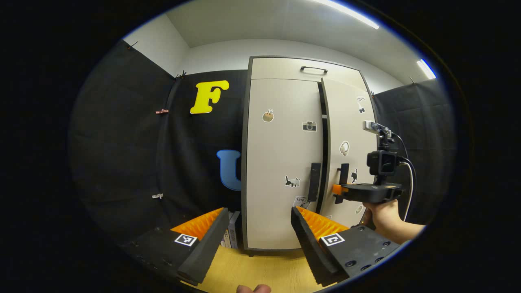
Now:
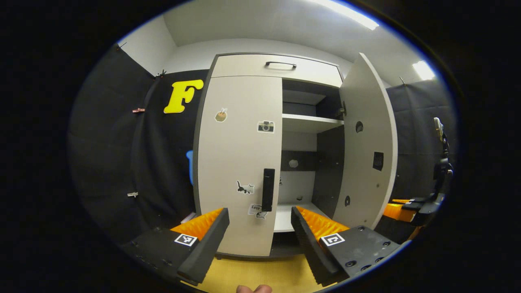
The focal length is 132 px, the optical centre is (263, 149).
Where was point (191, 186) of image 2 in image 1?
[222, 185]
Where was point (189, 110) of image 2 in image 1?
[217, 111]
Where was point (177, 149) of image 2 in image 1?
[207, 149]
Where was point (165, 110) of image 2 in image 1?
[191, 111]
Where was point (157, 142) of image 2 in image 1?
[184, 143]
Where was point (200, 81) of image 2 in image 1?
[225, 82]
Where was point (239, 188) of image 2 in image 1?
[287, 182]
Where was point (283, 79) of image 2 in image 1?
[318, 83]
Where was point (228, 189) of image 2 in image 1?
[276, 183]
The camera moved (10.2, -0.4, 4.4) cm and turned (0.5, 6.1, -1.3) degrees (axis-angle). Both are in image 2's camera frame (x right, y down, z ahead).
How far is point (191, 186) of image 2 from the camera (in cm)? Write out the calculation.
In image 1: (222, 185)
Lens distortion: too large to triangulate
Depth by eye ≈ 73.9 cm
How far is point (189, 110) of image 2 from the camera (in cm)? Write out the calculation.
In image 1: (217, 111)
Lens distortion: too large to triangulate
Depth by eye ≈ 74.0 cm
